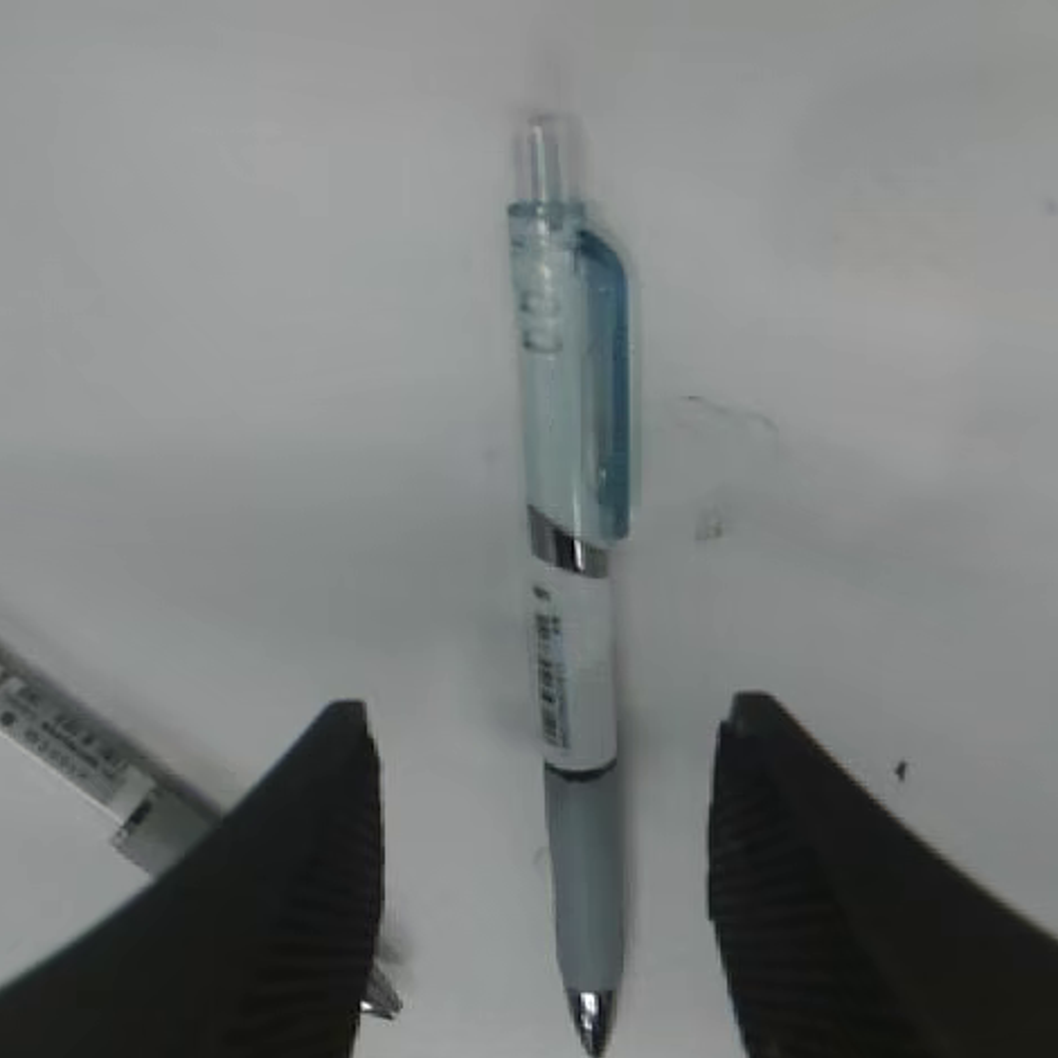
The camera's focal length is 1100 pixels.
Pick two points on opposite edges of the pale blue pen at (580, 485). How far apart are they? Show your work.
Actual size: about 14.6 cm
Edge pixels: (561, 121), (609, 1033)
Size in the image = sqrt((609 - 561)^2 + (1033 - 121)^2) = 913 px
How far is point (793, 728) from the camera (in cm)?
10.8
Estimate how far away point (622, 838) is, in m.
0.183
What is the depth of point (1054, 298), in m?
0.152
